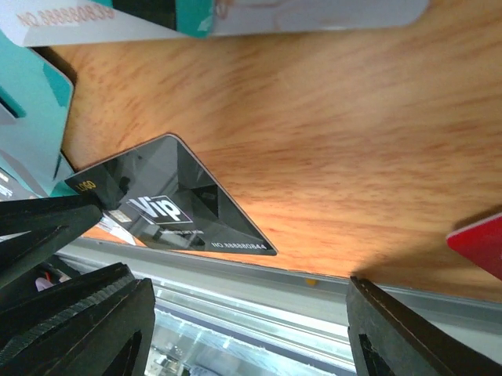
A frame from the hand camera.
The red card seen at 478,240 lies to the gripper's right.
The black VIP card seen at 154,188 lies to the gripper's left.
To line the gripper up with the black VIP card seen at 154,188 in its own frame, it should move 0.033 m left and 0.025 m up.
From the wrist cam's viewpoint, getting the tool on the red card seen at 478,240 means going up.
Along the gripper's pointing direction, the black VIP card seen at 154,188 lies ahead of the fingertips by 0.023 m.
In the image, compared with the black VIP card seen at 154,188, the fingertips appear lower.
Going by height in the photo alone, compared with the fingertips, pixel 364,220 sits higher.
